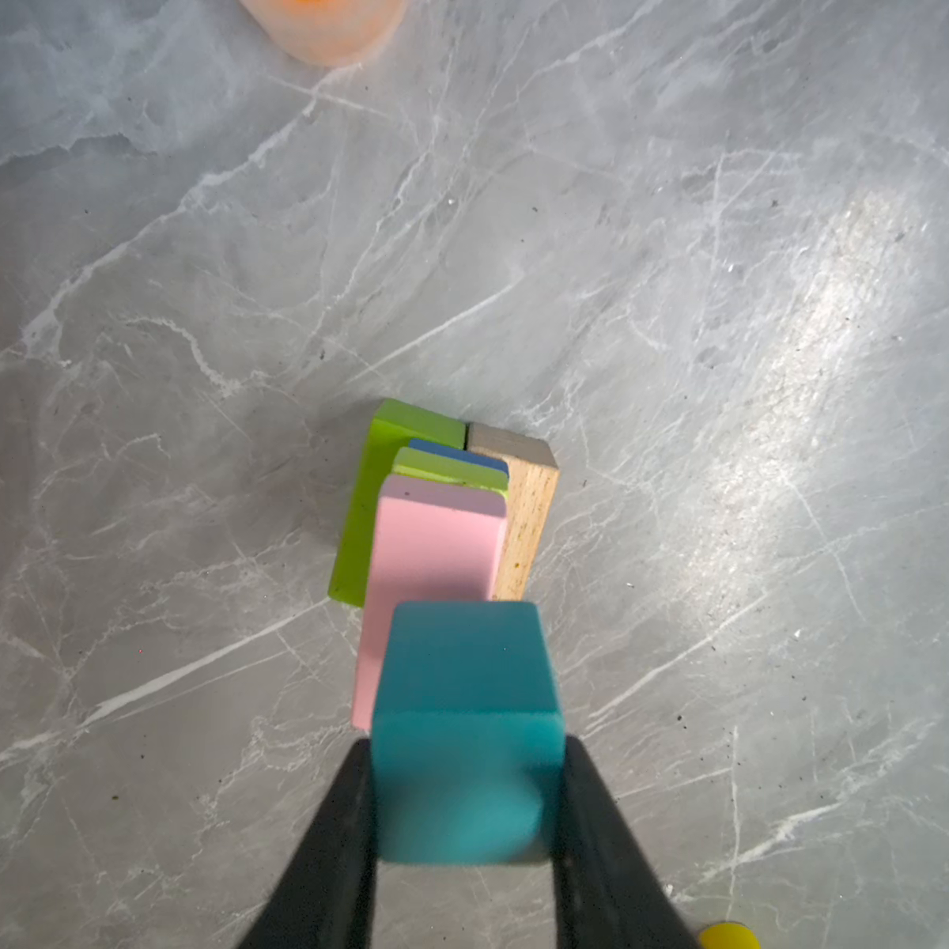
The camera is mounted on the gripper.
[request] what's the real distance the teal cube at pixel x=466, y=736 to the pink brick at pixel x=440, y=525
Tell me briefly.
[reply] 46 mm or so.
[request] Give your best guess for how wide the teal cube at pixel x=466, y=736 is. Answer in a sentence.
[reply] That'd be about 30 mm.
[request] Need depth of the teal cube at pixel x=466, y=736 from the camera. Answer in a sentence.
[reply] It's 81 mm away.
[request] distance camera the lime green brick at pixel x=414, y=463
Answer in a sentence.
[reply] That's 136 mm.
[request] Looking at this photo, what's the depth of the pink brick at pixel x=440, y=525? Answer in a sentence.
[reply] It's about 119 mm away.
